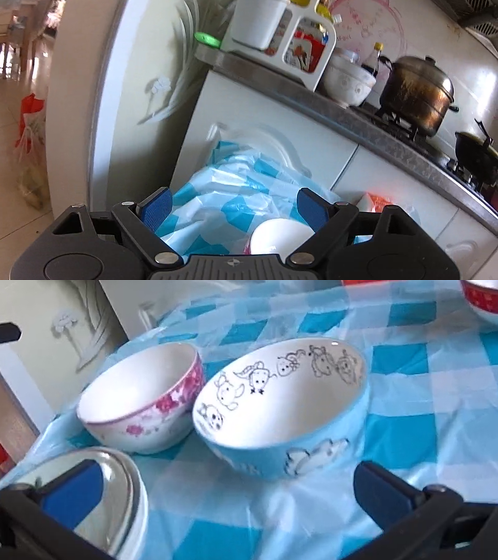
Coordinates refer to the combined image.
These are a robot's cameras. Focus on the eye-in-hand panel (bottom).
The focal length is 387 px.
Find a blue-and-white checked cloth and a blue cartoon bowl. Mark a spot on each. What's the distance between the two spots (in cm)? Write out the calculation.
Blue-and-white checked cloth: at (465, 404), depth ≈ 24.7 cm
Blue cartoon bowl: at (284, 409), depth ≈ 29.9 cm
Offset in the image plane ≈ 13.2 cm
Depth offset = 29.9 - 24.7 = 5.2 cm
Distance = √(offset in the image plane² + depth offset²) = √(13.2² + 5.2²) = 14.2 cm
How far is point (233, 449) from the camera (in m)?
0.211
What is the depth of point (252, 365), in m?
0.300
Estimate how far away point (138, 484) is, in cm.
24.2
